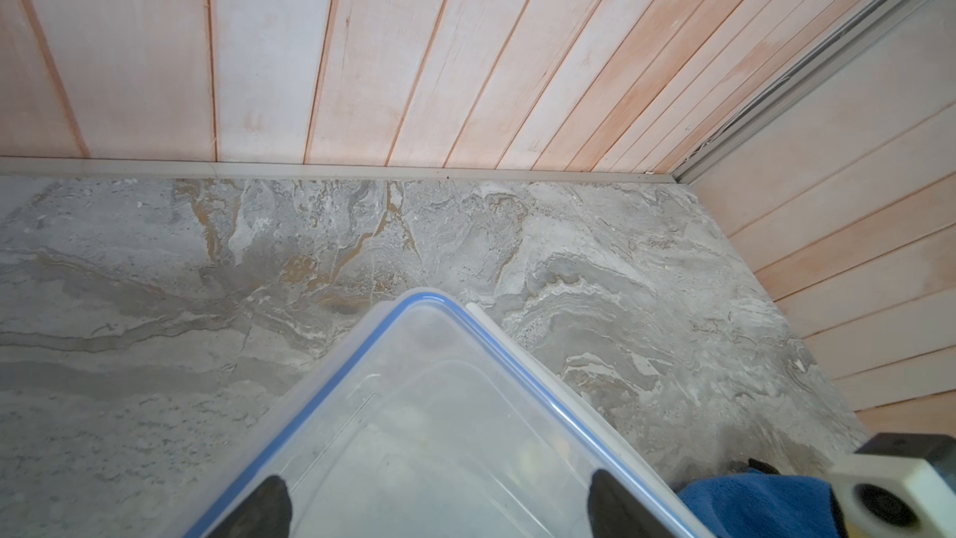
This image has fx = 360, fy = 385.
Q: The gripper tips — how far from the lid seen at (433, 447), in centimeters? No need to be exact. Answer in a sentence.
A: The Euclidean distance from the gripper fingertips to the lid seen at (433, 447) is 12 cm.
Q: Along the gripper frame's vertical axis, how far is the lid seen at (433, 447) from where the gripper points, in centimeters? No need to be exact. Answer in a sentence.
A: In the gripper's frame, the vertical correction needed to align with the lid seen at (433, 447) is 9 cm down.
